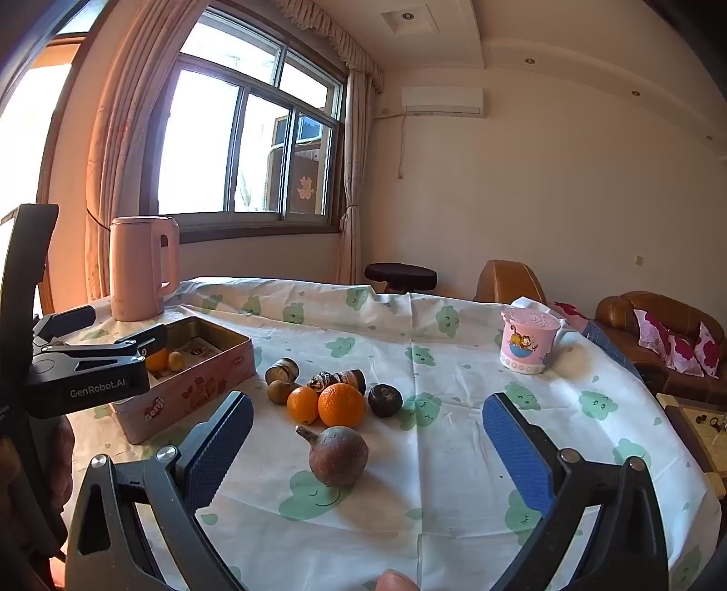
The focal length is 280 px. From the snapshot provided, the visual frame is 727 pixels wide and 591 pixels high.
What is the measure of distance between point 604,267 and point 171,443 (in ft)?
9.570

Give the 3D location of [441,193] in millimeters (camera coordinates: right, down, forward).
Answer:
(689, -1091, 2326)

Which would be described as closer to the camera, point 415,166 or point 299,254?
point 299,254

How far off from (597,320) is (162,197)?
3240 mm

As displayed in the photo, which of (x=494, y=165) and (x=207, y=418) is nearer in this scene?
(x=207, y=418)

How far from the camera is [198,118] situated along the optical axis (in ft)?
3.461

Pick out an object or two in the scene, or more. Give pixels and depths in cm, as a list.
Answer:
- cloth (455, 455): 22.6 cm
- dark round fruit (385, 400): 28.0 cm

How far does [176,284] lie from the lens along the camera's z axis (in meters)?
0.486

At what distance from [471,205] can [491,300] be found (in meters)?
1.320

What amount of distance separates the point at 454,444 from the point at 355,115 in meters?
2.602

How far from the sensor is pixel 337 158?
7.362 feet

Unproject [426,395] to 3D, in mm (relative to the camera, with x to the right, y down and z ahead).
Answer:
(71, 97, 313)

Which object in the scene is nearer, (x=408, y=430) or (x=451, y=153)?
(x=408, y=430)

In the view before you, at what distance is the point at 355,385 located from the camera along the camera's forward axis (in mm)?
295

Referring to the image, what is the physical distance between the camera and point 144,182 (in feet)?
2.797

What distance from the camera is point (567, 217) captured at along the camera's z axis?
1895mm

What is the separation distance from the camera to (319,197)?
230.6 centimetres

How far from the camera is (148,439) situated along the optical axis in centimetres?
18.7
